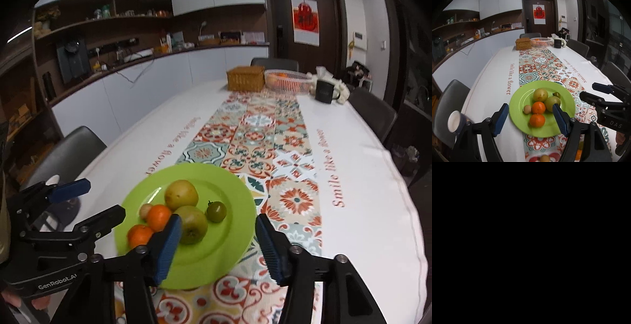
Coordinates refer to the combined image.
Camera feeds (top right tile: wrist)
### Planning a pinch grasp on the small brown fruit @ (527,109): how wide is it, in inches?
0.9 inches

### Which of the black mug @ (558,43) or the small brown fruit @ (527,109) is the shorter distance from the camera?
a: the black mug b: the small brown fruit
b

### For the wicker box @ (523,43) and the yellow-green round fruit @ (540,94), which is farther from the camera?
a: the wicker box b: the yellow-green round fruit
a

